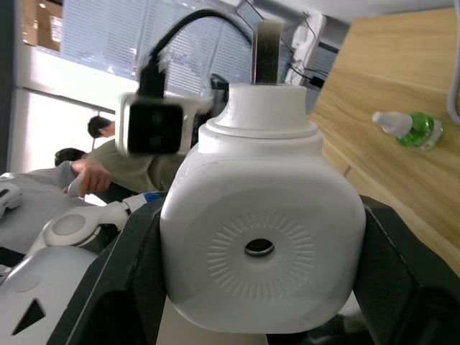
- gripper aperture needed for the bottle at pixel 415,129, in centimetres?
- It measures about 4.2 cm.
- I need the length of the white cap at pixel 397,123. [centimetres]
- Roughly 4.8 cm.
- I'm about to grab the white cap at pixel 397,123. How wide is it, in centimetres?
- It's about 2.6 cm across.
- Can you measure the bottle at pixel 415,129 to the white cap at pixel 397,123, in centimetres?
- Somewhere around 2.5 cm.
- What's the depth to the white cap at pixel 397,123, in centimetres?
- Approximately 34.2 cm.
